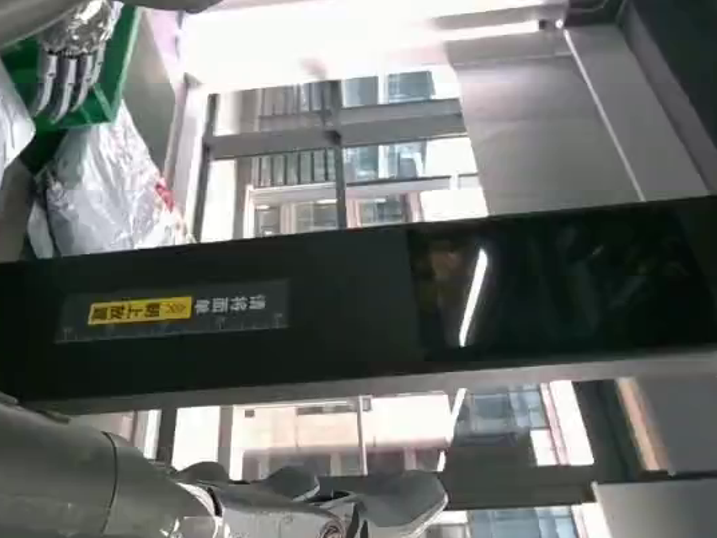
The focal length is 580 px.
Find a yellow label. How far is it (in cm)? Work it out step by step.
Pixel: (141, 311)
Edge pixels: (88, 314), (192, 307)
Size in pixels = √((192 − 88)² + (314 − 307)²) = 104 px
Real size ≈ 9.3 cm
Depth = focal length × real size ÷ size in pixels = 580 × 9.3 ÷ 104 = 51.9 cm
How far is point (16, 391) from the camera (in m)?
0.477
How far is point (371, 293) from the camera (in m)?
0.477
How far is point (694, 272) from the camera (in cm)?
44.9
